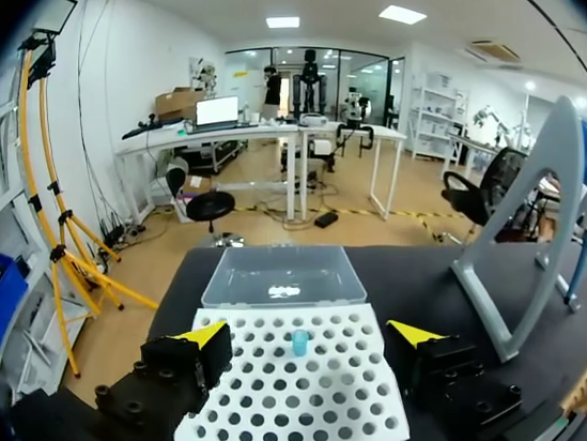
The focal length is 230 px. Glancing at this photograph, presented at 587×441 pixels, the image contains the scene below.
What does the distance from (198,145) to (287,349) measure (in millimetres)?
2881

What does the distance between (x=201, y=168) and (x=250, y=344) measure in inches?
116.23

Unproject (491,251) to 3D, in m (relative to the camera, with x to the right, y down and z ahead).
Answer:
(0.363, 0.047, 0.298)

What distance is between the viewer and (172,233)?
1.73 m

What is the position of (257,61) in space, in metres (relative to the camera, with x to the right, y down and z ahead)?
(-0.919, -3.840, 4.446)

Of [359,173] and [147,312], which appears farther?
[359,173]

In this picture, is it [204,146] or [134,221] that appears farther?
[204,146]

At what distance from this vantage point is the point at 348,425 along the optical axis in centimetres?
8.0

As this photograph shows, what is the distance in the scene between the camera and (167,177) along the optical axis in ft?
3.63

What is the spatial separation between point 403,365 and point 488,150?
10.643 feet

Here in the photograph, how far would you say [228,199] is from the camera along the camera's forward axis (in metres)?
1.39

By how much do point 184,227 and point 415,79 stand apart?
15.031ft

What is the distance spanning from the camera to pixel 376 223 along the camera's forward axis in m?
1.81

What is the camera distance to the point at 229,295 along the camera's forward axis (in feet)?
0.70

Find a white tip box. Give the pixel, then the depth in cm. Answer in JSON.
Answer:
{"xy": [274, 412], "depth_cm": 8.7}

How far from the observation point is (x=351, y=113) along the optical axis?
1.44 m

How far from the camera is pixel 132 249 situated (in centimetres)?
154.5

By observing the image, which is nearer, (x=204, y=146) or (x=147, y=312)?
(x=147, y=312)
